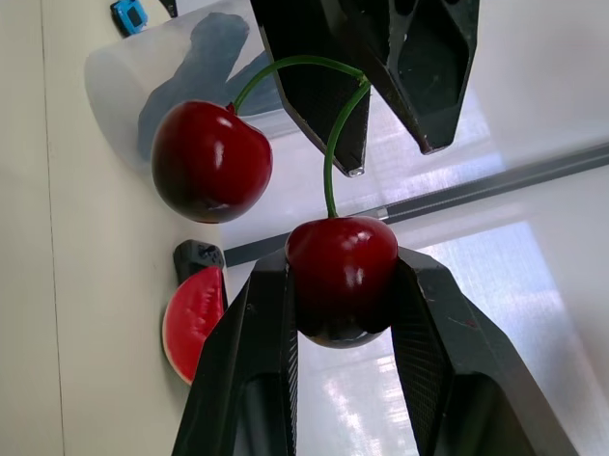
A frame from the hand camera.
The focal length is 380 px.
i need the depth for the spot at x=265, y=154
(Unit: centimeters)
10.3

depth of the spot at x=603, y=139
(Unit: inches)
29.3

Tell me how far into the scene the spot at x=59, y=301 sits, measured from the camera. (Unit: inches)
11.0

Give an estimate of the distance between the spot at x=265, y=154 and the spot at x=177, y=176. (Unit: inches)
1.0

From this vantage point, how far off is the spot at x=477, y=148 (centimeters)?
77.5

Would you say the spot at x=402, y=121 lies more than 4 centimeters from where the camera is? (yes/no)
Yes

